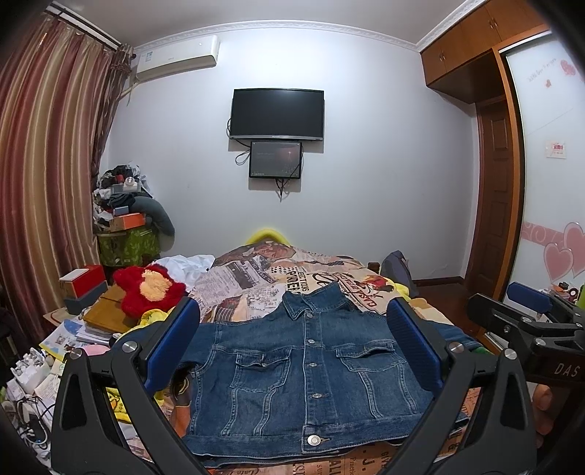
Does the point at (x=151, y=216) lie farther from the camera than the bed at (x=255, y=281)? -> Yes
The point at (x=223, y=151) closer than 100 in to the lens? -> Yes
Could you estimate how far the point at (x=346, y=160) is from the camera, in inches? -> 69.4 in
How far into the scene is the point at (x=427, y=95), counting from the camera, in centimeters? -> 161.7 cm
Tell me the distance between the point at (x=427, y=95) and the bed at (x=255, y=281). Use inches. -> 90.4 in
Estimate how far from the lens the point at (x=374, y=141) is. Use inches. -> 68.0 in
